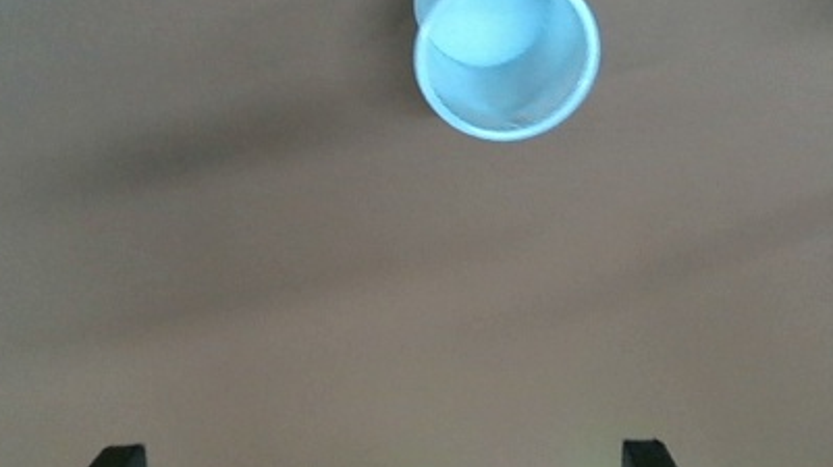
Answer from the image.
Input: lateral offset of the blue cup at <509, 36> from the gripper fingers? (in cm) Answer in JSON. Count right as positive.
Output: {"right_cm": 5.7}
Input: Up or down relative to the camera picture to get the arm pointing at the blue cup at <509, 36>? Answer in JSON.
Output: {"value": "up"}
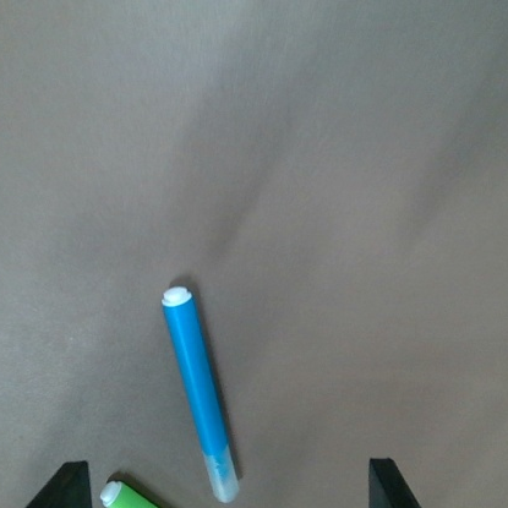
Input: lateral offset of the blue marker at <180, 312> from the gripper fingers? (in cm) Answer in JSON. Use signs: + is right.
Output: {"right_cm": -2.8}
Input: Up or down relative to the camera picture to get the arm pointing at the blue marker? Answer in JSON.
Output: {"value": "up"}
